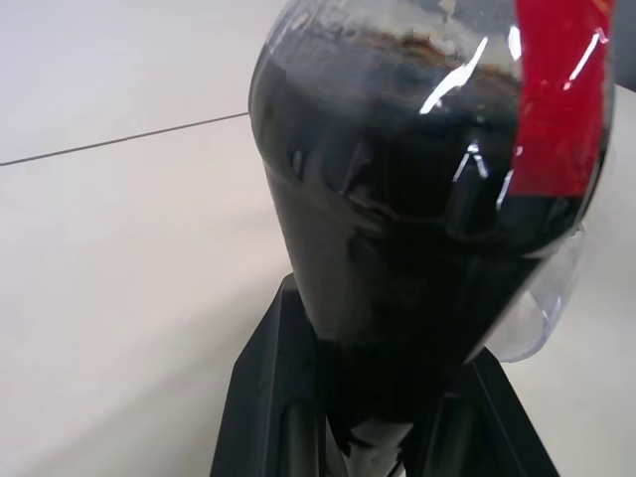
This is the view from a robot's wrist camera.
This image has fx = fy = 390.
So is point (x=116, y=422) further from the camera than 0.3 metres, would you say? No
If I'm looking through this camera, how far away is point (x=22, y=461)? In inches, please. Depth: 4.9 inches.
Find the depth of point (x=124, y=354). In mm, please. The depth is 152 millimetres.
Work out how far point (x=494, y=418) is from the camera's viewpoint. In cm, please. Close to 6.1 centimetres.
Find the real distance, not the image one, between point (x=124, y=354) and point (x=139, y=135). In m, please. Best guess: 0.154 metres.
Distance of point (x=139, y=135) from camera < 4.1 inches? No
